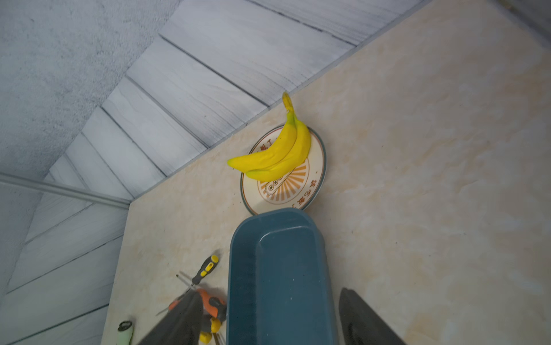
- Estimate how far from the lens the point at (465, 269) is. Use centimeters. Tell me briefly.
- The point at (465, 269) is at a depth of 22.5 centimeters.
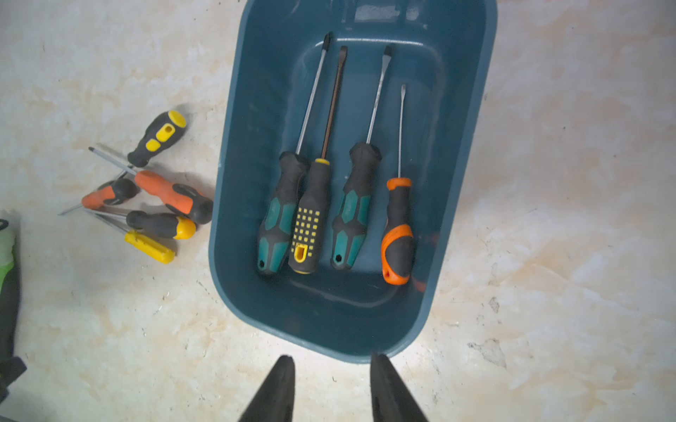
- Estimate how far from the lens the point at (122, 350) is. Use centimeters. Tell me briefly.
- The point at (122, 350) is at a depth of 30.8 centimeters.
